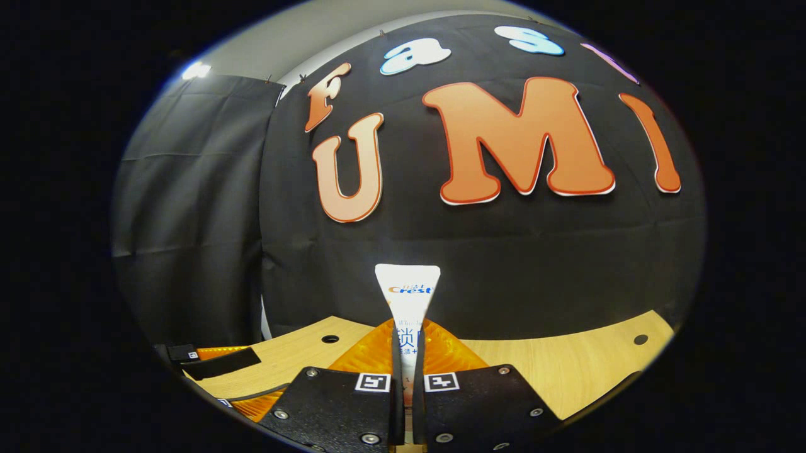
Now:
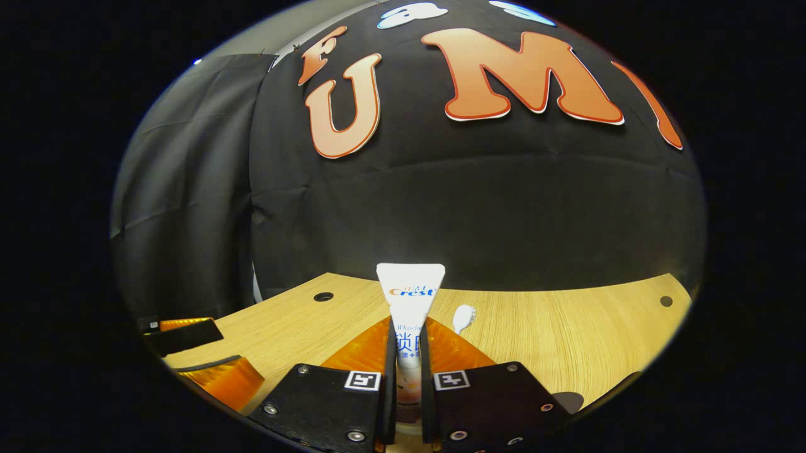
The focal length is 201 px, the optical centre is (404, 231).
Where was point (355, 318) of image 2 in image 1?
hidden
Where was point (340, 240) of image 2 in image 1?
[345, 293]
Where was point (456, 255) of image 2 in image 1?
[446, 314]
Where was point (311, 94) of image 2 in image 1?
[317, 146]
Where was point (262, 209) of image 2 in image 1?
[272, 257]
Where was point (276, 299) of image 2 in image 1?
[286, 337]
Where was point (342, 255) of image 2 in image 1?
[347, 306]
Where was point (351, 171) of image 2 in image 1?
[356, 237]
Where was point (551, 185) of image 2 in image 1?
[530, 261]
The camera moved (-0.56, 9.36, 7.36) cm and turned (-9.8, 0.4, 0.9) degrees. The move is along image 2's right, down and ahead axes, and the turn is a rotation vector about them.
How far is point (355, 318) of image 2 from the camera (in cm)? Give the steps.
Match in image 1: hidden, so can't triangulate
Depth by eye ≈ 38.2 cm
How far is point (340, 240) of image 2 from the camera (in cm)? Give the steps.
Match in image 1: (345, 293)
Lens distortion: too large to triangulate
Depth by eye ≈ 56.8 cm
